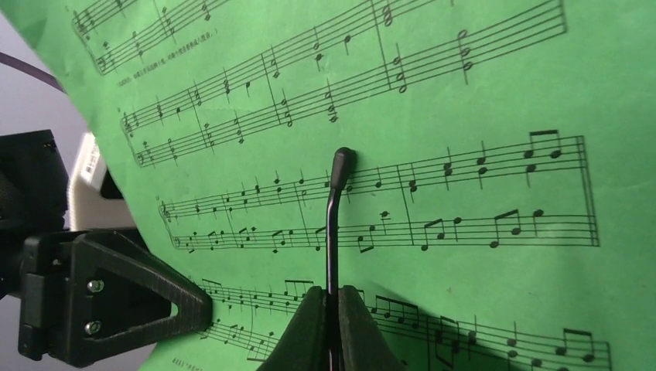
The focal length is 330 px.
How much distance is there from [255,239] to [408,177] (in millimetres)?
67

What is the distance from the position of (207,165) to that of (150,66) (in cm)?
4.6

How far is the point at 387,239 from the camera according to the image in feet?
0.307

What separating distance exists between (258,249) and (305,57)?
2.80 inches

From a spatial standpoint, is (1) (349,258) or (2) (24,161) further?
(2) (24,161)

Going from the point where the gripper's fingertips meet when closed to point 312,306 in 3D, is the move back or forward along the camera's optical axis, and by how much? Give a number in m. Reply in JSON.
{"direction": "back", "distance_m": 0.017}

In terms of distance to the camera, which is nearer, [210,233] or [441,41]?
[441,41]

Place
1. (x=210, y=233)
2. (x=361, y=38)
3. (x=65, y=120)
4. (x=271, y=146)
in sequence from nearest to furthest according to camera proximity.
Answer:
(x=361, y=38) → (x=271, y=146) → (x=210, y=233) → (x=65, y=120)

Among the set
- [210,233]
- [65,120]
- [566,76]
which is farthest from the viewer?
[65,120]

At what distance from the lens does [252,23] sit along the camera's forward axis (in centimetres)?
10.1

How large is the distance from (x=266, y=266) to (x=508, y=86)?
98 mm

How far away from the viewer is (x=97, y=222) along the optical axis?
194 millimetres

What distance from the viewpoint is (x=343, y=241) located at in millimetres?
103

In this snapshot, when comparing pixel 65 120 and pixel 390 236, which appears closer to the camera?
pixel 390 236

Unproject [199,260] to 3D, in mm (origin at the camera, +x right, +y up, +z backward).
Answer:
(-59, -33, -149)

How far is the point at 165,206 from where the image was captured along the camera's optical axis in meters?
0.152

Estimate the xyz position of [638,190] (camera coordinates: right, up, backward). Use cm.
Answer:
(5.7, 0.0, -6.1)

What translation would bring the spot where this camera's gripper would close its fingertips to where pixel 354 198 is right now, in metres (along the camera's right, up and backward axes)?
(0.005, 0.031, -0.002)

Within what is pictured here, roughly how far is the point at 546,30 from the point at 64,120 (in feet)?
2.237

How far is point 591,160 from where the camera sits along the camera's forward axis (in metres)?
0.063

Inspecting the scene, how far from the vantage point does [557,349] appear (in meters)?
0.075

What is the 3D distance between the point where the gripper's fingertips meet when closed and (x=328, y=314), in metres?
0.008

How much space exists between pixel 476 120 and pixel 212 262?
0.119m

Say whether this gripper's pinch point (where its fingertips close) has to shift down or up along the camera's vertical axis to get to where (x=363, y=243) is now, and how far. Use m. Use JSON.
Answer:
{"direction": "up", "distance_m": 0.018}

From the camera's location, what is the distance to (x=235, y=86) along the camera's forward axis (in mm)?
111

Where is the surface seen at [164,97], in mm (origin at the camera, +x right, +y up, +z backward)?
(-66, 36, -132)

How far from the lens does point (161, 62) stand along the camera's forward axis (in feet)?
0.415
